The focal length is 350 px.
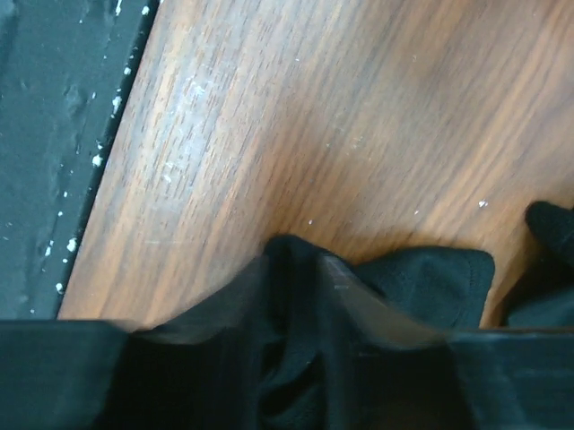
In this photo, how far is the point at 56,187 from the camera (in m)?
0.144

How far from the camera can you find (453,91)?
0.461 ft

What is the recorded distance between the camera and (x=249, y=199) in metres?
0.152

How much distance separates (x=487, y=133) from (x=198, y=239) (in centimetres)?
13.2

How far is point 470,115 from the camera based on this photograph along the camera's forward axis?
0.472ft

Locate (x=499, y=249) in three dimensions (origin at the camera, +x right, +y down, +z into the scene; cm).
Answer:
(9.7, 1.4, 16.6)

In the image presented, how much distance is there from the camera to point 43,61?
5.01 inches

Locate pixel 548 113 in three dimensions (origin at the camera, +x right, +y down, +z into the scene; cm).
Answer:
(10.6, -4.5, 14.5)

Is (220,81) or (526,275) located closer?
(220,81)

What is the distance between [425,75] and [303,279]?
0.320ft

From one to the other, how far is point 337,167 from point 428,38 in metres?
0.059

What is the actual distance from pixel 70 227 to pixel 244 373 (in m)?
0.114

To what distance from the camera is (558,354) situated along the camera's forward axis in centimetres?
3.2

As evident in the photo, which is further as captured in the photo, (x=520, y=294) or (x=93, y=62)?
(x=520, y=294)

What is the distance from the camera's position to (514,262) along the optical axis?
16.9 centimetres

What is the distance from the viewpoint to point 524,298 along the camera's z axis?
17.3 centimetres

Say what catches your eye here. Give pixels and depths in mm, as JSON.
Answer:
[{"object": "black fabric", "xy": [300, 296], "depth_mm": 157}]

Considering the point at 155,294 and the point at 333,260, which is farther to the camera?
the point at 155,294
